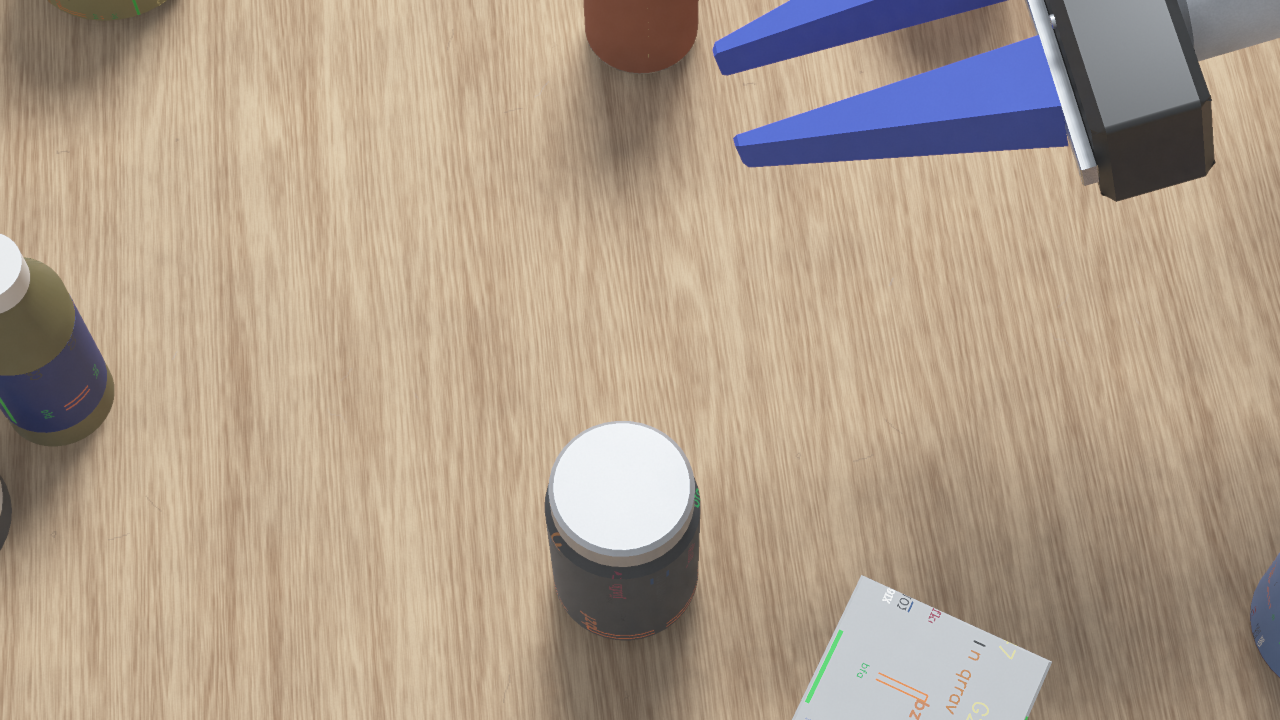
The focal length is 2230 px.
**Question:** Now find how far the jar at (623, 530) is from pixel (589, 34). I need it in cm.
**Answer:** 29.1 centimeters.

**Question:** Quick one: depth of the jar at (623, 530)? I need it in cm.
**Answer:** 83.6 centimeters.

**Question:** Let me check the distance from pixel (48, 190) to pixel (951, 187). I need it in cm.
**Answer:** 41.1 centimeters.

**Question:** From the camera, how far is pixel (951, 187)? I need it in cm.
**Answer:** 101.2 centimeters.

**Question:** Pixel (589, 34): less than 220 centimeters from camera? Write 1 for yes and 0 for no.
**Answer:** 1

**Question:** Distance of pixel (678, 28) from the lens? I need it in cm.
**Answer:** 101.3 centimeters.

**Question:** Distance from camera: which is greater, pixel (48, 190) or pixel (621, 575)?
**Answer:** Pixel (48, 190).

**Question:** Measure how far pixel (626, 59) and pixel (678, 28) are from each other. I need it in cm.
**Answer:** 3.0 centimeters.

